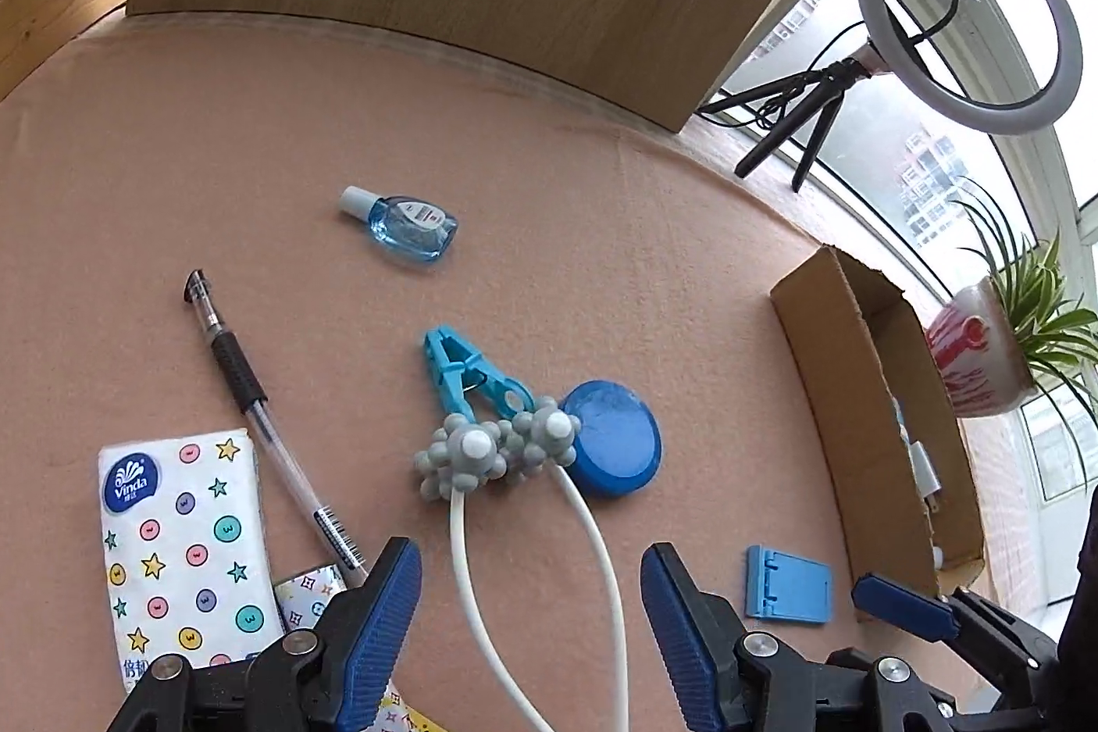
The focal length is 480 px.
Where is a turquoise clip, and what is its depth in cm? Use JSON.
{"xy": [468, 377], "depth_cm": 17.9}
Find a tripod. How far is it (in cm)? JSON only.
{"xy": [825, 91], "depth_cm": 32.9}
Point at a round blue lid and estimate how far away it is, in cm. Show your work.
Location: (612, 448)
Edge pixels: (603, 380), (620, 496)
Apparent size = √((620 − 603)² + (496 − 380)²) = 117 px
Real size ≈ 5.0 cm
Depth = focal length × real size / apparent size = 480 × 5.0 / 117 = 20.5 cm
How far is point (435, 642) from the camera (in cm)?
14.7
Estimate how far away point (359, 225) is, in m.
0.197
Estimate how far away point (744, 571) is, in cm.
21.4
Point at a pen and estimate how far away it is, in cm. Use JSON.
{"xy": [249, 397], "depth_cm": 14.2}
